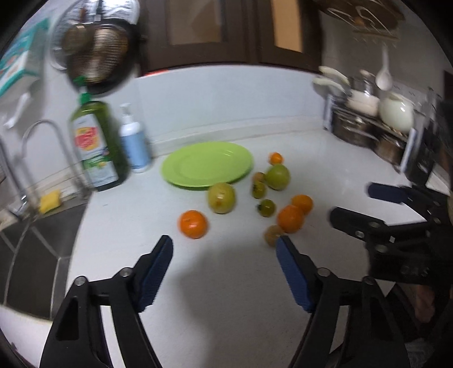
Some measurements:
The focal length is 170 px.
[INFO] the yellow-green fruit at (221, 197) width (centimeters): 4.4
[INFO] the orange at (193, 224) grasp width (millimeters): 45
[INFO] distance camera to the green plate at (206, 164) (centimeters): 42.2
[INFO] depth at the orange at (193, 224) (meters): 0.235
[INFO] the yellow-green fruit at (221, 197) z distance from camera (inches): 10.4
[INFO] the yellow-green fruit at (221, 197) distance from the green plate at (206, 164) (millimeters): 181
